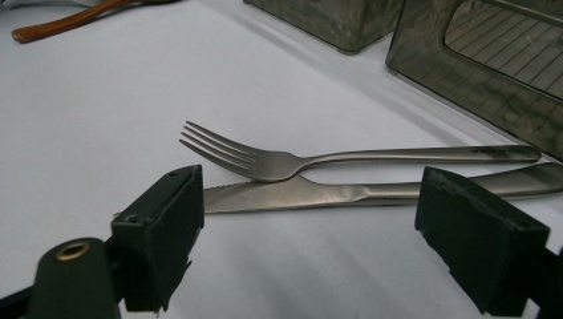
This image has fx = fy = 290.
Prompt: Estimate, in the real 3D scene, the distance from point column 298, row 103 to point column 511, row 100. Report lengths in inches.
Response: 4.7 inches

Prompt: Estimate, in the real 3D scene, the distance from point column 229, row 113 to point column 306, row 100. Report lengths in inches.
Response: 2.1 inches

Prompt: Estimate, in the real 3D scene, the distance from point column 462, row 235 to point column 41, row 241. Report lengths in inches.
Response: 7.0 inches

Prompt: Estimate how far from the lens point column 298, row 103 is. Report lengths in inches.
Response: 7.6 inches

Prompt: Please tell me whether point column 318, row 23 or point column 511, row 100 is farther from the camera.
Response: point column 318, row 23

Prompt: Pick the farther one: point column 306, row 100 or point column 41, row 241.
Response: point column 306, row 100

